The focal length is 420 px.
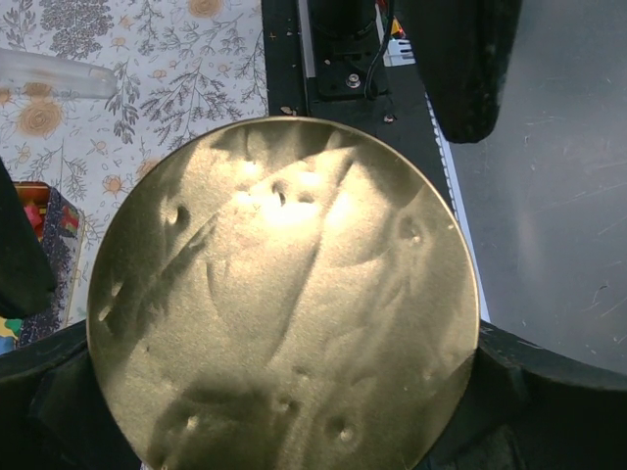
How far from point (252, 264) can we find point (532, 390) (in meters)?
0.055

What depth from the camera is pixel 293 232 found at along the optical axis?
9.0cm

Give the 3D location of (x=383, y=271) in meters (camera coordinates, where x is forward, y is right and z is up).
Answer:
(0.089, 0.014, -0.008)

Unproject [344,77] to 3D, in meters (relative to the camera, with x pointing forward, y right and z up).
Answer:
(0.426, 0.030, 0.158)

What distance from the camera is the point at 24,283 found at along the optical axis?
7.7cm

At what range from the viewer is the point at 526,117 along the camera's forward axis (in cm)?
42.1

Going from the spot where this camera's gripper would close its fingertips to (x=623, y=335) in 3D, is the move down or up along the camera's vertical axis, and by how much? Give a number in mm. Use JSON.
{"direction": "down", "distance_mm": 61}

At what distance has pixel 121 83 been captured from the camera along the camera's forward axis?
1.425ft

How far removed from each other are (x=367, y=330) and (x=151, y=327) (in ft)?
0.145

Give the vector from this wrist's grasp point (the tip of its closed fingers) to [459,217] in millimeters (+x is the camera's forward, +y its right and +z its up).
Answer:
(232, 139, 35)

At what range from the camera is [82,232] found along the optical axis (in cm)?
37.2

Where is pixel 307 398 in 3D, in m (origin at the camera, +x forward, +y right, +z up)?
(0.083, -0.001, -0.032)

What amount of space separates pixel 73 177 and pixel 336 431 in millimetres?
401

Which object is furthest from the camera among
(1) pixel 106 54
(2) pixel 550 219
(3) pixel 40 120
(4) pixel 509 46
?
(1) pixel 106 54

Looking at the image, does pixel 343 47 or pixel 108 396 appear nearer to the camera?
pixel 108 396

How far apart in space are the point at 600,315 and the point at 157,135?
42.8cm

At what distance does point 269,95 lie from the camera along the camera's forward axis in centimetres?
44.7

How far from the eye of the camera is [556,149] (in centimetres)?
40.9

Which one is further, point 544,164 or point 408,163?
point 544,164

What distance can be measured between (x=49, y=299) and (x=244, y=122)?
0.056 meters

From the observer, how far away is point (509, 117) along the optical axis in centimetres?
42.1

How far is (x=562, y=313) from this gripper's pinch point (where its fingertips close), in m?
0.298

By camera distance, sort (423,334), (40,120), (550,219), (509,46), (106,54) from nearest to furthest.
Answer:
(509,46), (423,334), (550,219), (40,120), (106,54)

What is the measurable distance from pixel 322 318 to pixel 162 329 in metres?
0.033

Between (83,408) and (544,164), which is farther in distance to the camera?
(544,164)

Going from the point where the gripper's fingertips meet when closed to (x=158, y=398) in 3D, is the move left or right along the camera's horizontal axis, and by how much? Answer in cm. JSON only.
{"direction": "left", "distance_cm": 2.2}

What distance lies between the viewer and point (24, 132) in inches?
16.17
